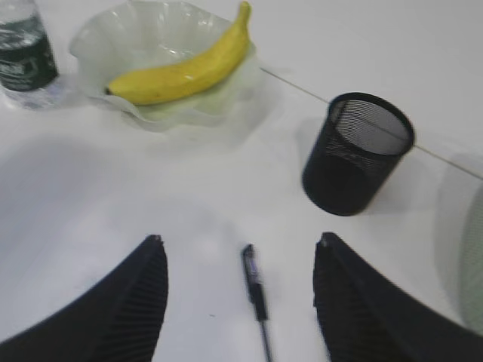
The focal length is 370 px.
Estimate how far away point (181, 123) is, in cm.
45.0
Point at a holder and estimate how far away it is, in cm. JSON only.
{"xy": [358, 154], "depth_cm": 32.7}
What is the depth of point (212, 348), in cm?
30.4
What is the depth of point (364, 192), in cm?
37.0
